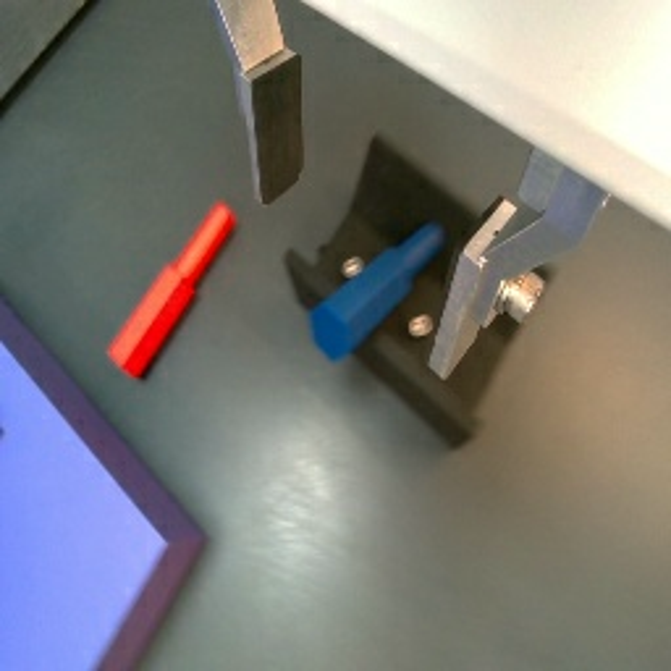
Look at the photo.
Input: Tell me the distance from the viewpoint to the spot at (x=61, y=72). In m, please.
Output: Somewhere near 0.333 m.
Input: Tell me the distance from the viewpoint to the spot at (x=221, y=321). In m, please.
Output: Somewhere near 0.270 m.
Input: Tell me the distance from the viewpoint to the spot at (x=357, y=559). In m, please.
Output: Somewhere near 0.230 m.
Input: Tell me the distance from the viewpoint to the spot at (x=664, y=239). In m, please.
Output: Somewhere near 0.257 m.
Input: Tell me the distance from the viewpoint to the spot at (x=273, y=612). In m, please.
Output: Somewhere near 0.228 m.
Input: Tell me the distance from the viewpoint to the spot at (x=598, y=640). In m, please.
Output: Somewhere near 0.211 m.
